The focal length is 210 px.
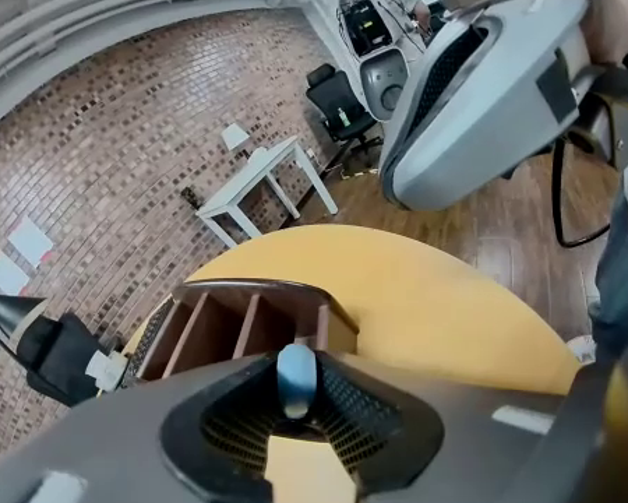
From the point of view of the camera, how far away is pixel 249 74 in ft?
5.94

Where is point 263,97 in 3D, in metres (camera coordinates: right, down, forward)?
(-0.527, -1.696, 1.958)

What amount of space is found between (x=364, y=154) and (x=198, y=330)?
2800mm

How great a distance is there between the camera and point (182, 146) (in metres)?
1.41

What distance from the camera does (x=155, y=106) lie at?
1.21m

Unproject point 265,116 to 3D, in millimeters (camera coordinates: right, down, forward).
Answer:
(-495, -1456, 2000)

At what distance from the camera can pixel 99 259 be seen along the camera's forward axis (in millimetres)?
1030

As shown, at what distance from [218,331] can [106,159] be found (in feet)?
5.76

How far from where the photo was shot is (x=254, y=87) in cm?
187.5

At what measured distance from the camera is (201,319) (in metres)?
0.16

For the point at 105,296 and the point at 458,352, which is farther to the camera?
the point at 105,296

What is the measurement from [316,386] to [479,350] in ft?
0.41

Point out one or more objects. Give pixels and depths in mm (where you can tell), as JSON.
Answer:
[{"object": "brown wooden organizer", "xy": [242, 324]}, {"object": "utility knife", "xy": [295, 375], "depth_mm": 96}]

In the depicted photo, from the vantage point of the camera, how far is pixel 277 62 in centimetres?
207.5

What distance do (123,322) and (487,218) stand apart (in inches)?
98.43

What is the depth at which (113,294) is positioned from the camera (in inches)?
43.31

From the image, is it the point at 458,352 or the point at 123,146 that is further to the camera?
the point at 123,146

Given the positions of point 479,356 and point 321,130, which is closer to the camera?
point 479,356
